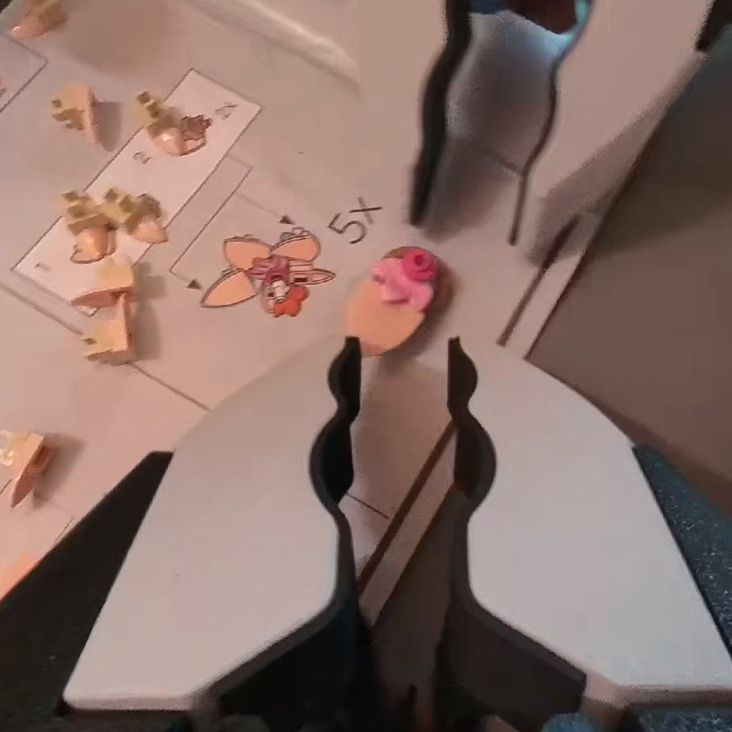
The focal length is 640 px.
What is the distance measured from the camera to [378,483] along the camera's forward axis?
0.15 metres

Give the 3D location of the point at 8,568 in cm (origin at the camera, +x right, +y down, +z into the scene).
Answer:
(-7.6, 4.4, 14.3)

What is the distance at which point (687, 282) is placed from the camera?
0.551 feet

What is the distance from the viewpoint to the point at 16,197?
6.90 inches

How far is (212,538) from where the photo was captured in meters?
0.08

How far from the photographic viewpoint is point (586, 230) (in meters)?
0.17

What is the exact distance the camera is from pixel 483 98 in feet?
0.61

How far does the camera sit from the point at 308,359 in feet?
0.38

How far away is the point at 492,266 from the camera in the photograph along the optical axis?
169 millimetres

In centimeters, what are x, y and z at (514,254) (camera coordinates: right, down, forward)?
(4.0, -2.9, 17.0)

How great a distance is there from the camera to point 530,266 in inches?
6.64
